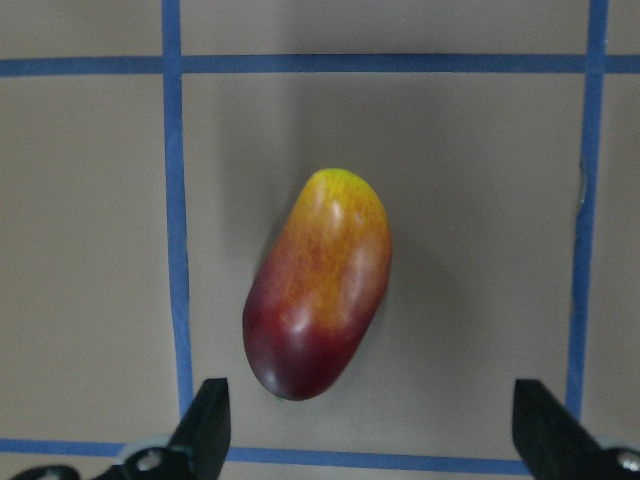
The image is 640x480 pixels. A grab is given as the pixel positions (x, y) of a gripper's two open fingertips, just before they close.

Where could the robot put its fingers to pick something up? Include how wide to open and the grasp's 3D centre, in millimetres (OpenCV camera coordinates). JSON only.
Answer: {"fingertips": [[249, 247], [390, 318]], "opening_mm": 89, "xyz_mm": [-1, 23, 260]}

